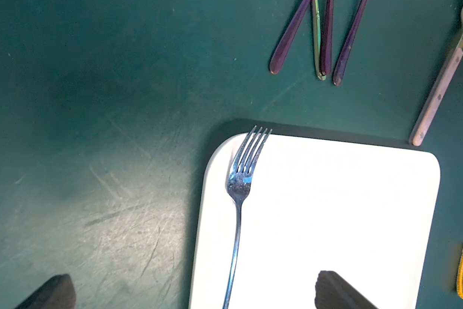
gap fingertips the silver fork at (238, 220) = 11.5 centimetres
fingers to the spoon at (457, 51) forward along the approach axis = 22.8 centimetres
the spoon at (457, 51) vertical misalignment, end effector frame = 2.5 centimetres up
the spoon at (457, 51) left-right relation to gripper = right
